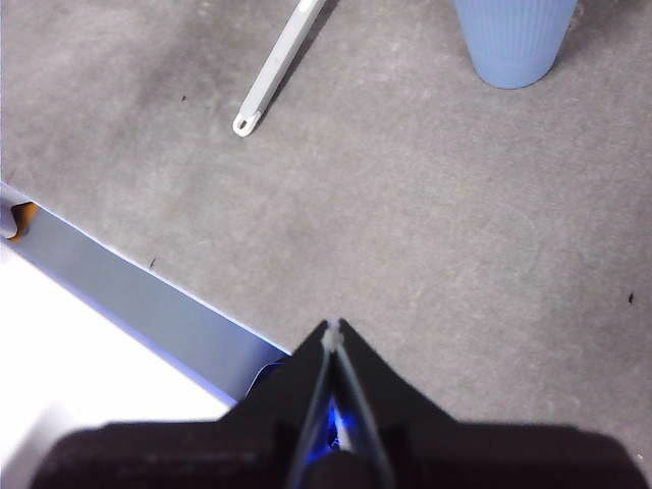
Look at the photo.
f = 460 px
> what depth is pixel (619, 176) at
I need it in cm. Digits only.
29.1
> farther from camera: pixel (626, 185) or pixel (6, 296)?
pixel (6, 296)
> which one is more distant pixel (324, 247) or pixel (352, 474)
pixel (324, 247)
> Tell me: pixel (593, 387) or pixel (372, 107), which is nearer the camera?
pixel (593, 387)
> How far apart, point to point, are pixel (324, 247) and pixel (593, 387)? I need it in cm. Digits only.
19.3
